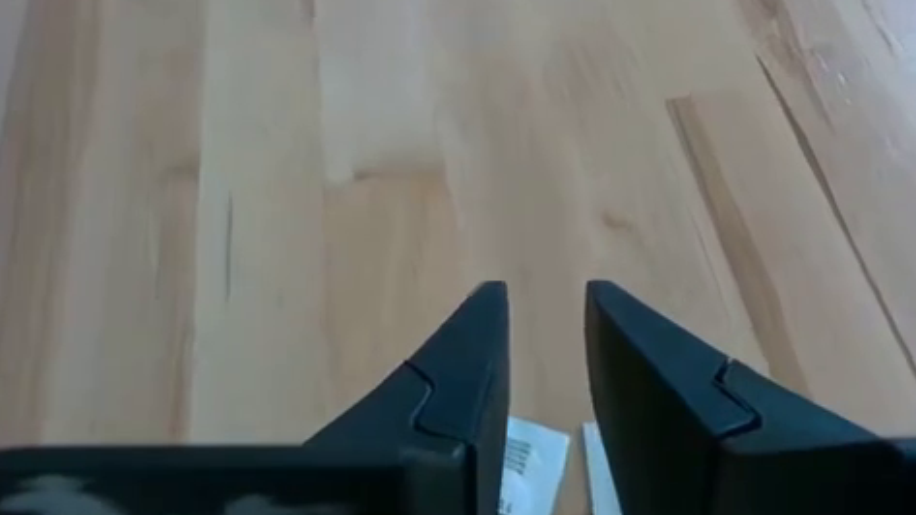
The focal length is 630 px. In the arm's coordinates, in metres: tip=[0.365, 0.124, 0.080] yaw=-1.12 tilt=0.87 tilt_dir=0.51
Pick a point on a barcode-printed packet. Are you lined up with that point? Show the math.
Barcode-printed packet: pixel (535, 454)
Spot straight below the gripper: (560, 417)
Offset right in the image ≈ -0.008 m
Offset up in the image ≈ -0.010 m
Image right, in the arm's axes = (cos(yaw), sin(yaw)) = (cos(-1.12), sin(-1.12)) = (0.436, -0.900)
Image up, in the arm's axes = (-sin(yaw), cos(yaw)) = (0.900, 0.436)
Move = offset right * image right + offset up * image up = -0.008 * (0.436, -0.900) + (-0.010) * (0.900, 0.436) = (-0.012, 0.003) m
New position = tip + move = (0.365, 0.124) + (-0.012, 0.003) = (0.353, 0.127) m
Length of the move = sqrt((-0.012)^2 + 0.003^2) = 0.012 m
Lined up (within 0.02 m)? 0.012 < 0.02, so yes
